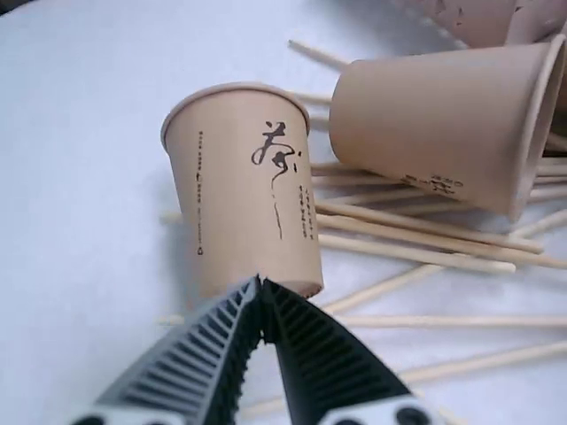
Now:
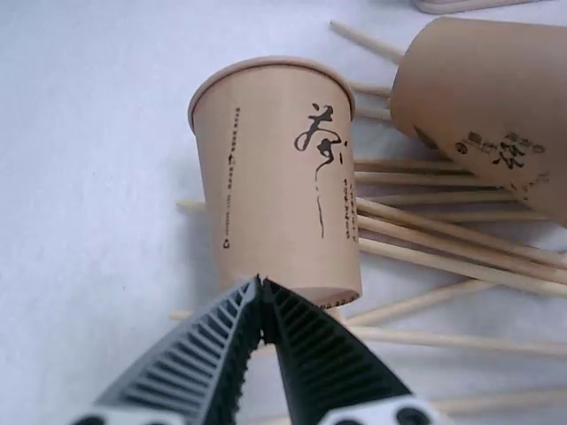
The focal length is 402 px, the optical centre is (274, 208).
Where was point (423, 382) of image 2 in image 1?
[391, 358]
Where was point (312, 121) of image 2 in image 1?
[266, 138]
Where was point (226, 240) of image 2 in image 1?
[199, 248]
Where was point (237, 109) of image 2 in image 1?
[200, 132]
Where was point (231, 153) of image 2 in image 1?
[198, 171]
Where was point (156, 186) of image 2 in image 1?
[138, 203]
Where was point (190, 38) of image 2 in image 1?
[160, 62]
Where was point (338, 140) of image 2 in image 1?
[292, 151]
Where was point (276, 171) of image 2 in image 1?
[237, 184]
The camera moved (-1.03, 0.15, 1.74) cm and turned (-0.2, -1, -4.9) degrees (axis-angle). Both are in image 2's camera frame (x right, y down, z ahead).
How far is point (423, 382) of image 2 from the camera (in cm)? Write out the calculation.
Match in image 1: (391, 358)
Lens distortion: small
Without the rotation = (391, 358) rotated by (0.2, 1, 4.9) degrees = (385, 367)
Parallax in x = 385 - 423 = -38 px
Pixels from centre = 385 - 274 = 111 px
Depth = (focal length * move right - pixels from centre * move ahead) / parallax = (402 * (-1.03) - 111 * 1.74) / (-38) = (-414.06 - 193.14) / (-38) = -607.2 / (-38) = 16.0 cm
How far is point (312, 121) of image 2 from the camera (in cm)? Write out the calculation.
Match in image 1: (266, 138)
Lens distortion: small
Without the rotation = (266, 138) rotated by (0.2, 1, 4.9) degrees = (279, 136)
Parallax in x = 279 - 312 = -33 px
Pixels from centre = 279 - 274 = 5 px
Depth = (focal length * move right - pixels from centre * move ahead) / parallax = (402 * (-1.03) - 5 * 1.74) / (-33) = (-414.06 - 8.7) / (-33) = -422.76 / (-33) = 12.8 cm
